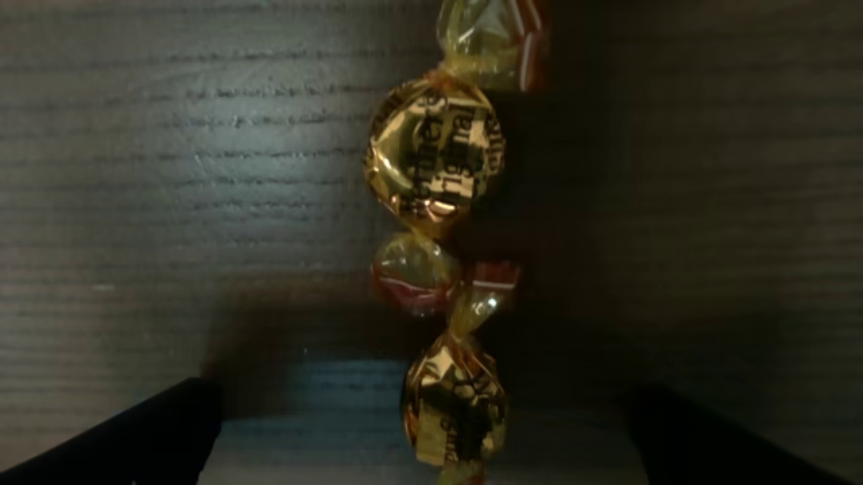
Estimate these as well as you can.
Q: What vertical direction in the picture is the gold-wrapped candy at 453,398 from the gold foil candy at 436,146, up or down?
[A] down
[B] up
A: [A] down
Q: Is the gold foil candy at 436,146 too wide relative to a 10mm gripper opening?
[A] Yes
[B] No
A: [A] Yes
